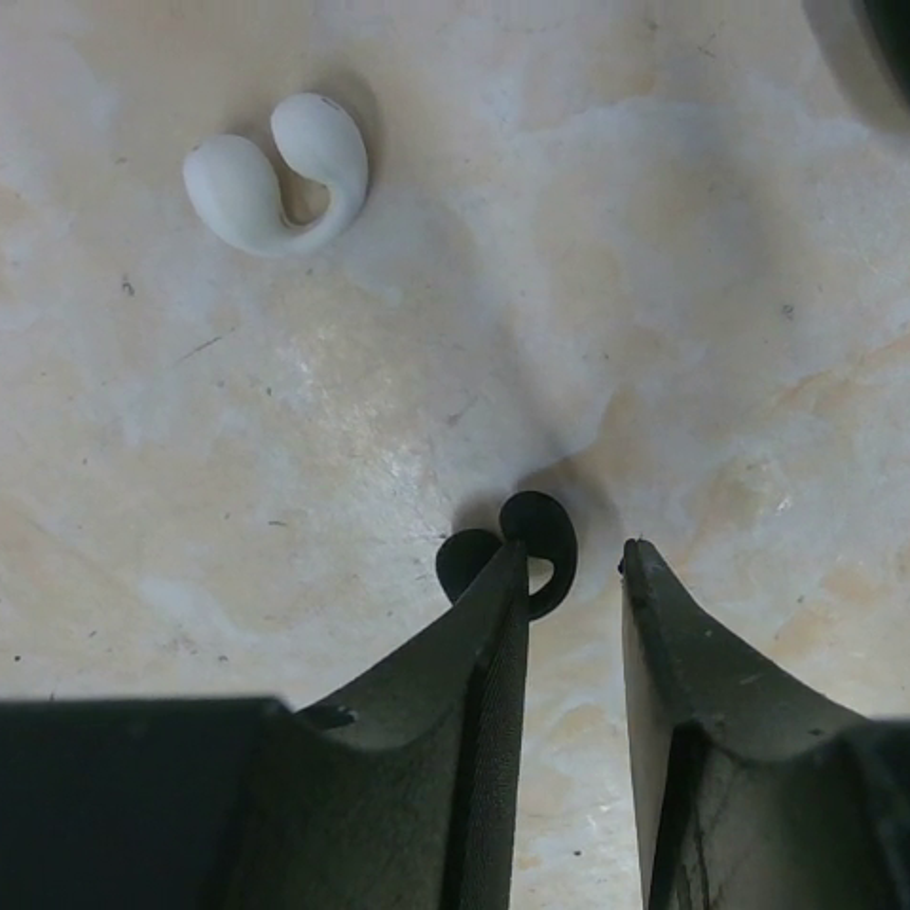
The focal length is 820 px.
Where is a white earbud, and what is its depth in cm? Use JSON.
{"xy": [230, 181], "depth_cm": 12.4}
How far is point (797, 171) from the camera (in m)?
0.131
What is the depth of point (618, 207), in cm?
13.5
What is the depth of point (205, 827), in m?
0.031
